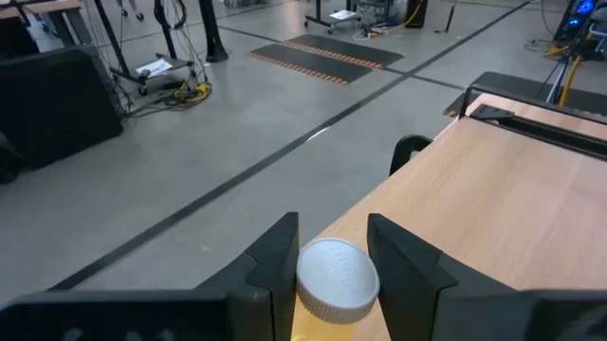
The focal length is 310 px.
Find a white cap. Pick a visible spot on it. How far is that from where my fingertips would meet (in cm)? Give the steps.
Where the fingertips would meet: at (334, 227), depth ≈ 11.0 cm
White cap: at (338, 279), depth ≈ 8.8 cm
Ahead = object depth − fingertip depth = 8.8 − 11.0 = -2.2 cm
Right of the fingertips ≈ -0.1 cm
Down from the fingertips ≈ 1.2 cm
Distance = √(ahead² + right² + down²) = √((-2.2)² + (-0.1)² + 1.2²) = 2.5 cm
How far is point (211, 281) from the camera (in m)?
0.06
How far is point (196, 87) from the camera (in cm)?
270.8
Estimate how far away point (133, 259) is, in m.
1.37
